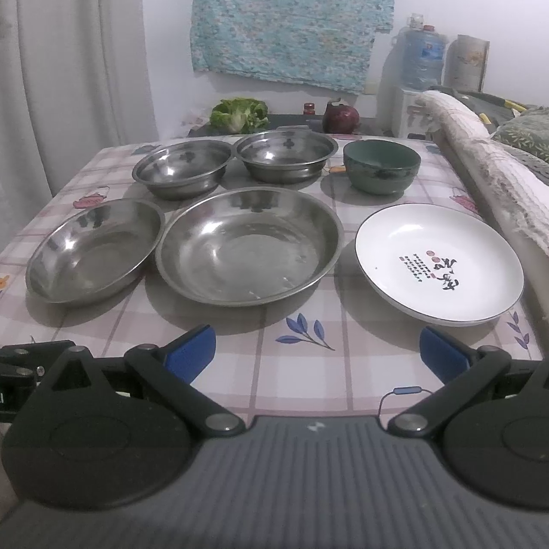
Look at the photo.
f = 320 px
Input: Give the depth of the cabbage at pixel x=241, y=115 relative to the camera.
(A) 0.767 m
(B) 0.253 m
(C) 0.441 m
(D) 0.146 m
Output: (A)
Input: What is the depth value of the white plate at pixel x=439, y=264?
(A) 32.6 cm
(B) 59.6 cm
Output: (A)
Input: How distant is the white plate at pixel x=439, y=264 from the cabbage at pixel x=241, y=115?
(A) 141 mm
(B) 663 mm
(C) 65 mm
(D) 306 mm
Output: (B)
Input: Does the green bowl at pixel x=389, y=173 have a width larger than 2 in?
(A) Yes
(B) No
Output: (A)
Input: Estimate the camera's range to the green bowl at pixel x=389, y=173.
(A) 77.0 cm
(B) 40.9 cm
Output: (B)
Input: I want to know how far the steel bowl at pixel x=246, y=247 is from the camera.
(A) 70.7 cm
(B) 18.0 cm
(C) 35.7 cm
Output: (C)
